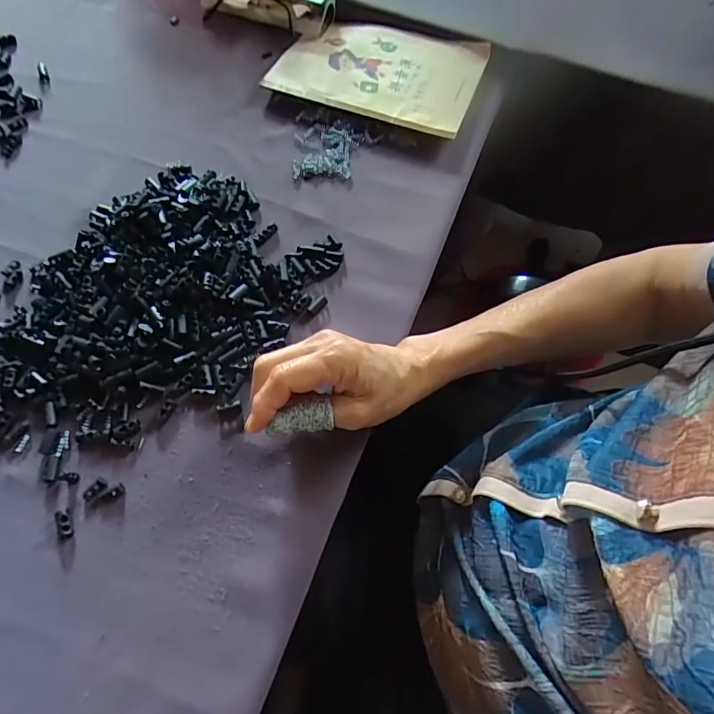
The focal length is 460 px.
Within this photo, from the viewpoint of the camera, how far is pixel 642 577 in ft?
0.684

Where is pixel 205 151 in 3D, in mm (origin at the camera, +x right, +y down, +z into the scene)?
(-147, -200, 447)

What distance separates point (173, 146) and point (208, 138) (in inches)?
1.39

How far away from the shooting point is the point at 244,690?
283 millimetres

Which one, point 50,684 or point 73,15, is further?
point 73,15

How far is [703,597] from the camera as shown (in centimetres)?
17.8

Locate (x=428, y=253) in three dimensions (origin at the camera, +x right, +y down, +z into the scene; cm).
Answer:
(6.4, -9.3, 41.2)

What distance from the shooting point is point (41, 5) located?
1.825 ft

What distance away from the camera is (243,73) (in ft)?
1.630

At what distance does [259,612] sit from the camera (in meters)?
0.300

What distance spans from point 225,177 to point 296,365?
0.837ft

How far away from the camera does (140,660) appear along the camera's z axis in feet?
0.937

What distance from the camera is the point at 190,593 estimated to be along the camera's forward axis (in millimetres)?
302

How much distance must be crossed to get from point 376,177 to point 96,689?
446 millimetres

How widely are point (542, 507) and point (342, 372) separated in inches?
6.04

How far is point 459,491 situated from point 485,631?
0.302ft

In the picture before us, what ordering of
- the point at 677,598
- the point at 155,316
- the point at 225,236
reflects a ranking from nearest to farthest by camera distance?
the point at 677,598 → the point at 155,316 → the point at 225,236

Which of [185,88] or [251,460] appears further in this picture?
[185,88]

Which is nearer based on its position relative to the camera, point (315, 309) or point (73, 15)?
point (315, 309)

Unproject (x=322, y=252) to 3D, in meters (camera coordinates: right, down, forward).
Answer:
(-0.031, -0.093, 0.407)

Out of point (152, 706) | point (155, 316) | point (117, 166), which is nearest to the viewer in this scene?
point (152, 706)

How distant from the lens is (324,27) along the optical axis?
1.719 ft

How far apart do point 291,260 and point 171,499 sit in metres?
0.213
